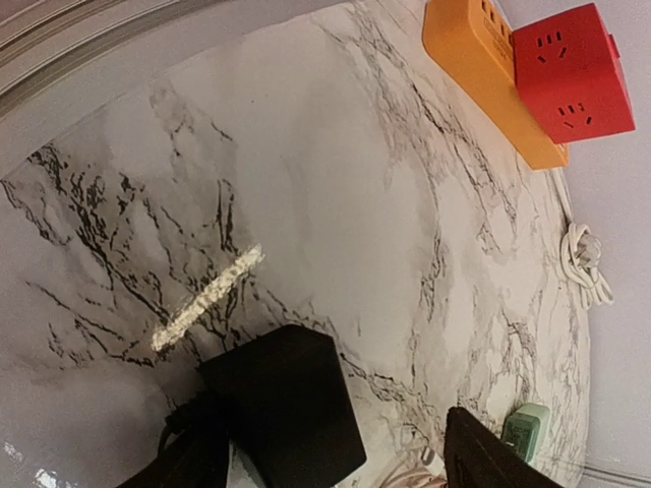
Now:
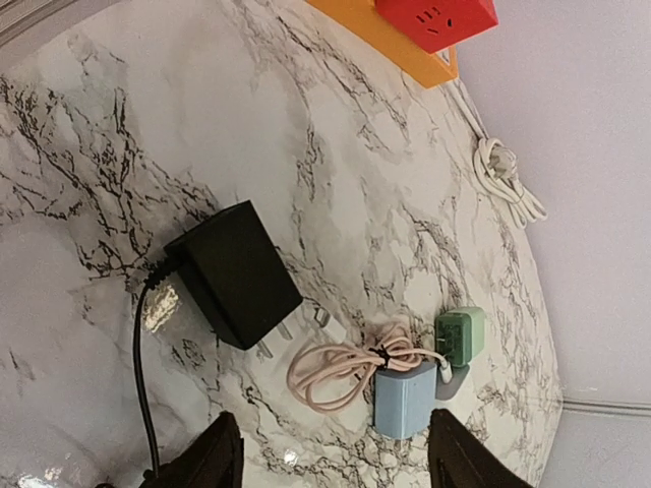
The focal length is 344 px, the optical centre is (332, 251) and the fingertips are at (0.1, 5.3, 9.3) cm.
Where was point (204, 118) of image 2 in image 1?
[332, 228]
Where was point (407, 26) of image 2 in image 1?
[544, 116]
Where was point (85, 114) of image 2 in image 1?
[177, 218]
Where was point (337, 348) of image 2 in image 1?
[420, 473]
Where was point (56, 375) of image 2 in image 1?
out of view
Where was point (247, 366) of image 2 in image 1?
out of view
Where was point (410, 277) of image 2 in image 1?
[495, 383]
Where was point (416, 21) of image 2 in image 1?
[556, 113]
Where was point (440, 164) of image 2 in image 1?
[536, 256]
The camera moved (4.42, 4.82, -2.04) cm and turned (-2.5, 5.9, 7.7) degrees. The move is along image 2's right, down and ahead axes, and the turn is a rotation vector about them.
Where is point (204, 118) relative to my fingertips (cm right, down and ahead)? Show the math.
Same point in image 1: (332, 228)
Lens distortion: too large to triangulate
Estimated depth ≈ 14.2 cm
Right of the camera ≈ -5.8 cm
Down from the camera ≈ -6.1 cm
Offset = (right, down, depth) - fingertips = (-5.8, -6.1, 14.2) - (0.1, 5.3, 9.3) = (-5.9, -11.4, 4.9) cm
Would the fingertips close on that exact spot? no
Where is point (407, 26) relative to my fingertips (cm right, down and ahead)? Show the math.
Same point in image 1: (544, 116)
Lens distortion: too large to triangulate
Estimated depth ≈ 19.2 cm
Right of the camera ≈ 5.0 cm
Down from the camera ≈ -14.9 cm
Offset = (right, down, depth) - fingertips = (5.0, -14.9, 19.2) - (0.1, 5.3, 9.3) = (4.9, -20.2, 9.9) cm
Would the fingertips close on that exact spot? no
